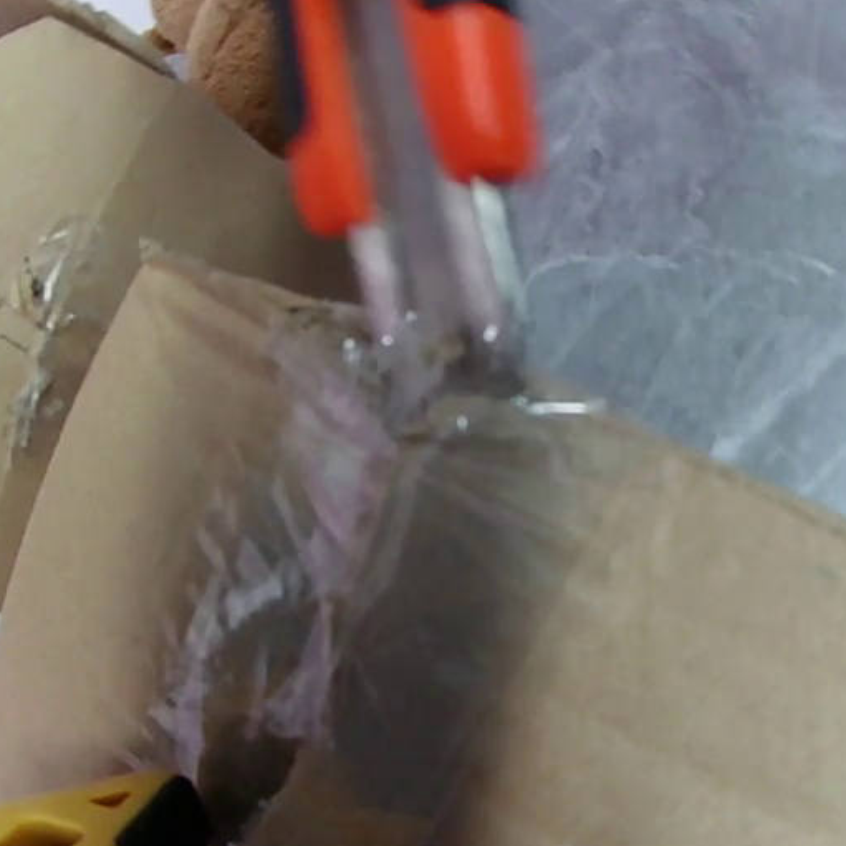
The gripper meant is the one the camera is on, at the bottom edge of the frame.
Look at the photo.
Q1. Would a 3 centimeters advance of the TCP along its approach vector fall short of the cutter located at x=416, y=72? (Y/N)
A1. N

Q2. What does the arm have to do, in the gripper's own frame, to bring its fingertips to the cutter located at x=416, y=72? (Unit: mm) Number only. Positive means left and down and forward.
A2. [12, -93, 17]

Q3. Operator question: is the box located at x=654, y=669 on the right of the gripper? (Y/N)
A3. Y

